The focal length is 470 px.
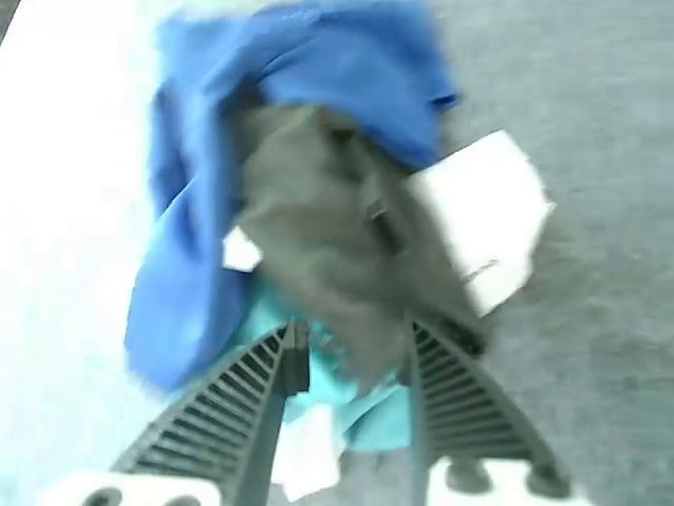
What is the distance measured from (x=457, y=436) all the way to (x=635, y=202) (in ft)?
0.820

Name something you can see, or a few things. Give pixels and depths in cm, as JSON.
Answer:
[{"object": "blue shirt", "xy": [191, 211], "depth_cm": 24.5}, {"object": "dark grey shirt", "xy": [317, 221], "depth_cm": 22.3}, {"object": "white shirt", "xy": [479, 216], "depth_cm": 27.6}]

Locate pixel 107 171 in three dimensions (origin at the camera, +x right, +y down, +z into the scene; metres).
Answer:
(-0.172, -0.063, 0.362)

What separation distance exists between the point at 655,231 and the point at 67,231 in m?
0.389

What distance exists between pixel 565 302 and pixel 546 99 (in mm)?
129

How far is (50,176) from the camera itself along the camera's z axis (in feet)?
1.222

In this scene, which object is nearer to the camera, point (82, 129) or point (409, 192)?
point (409, 192)

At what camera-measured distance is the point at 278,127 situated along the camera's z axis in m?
0.234

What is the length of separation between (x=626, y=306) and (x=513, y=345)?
63 millimetres

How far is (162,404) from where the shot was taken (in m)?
0.303

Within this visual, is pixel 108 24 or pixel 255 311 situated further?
pixel 108 24

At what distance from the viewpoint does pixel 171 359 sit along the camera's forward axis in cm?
22.2

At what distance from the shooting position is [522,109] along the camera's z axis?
0.997 feet

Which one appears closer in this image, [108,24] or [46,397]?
[46,397]

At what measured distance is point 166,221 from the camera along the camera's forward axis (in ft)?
0.793

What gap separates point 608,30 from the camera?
0.306 metres

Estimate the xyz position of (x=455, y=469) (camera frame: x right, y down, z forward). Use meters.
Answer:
(0.019, 0.034, 0.076)

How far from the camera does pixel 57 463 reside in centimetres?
30.7
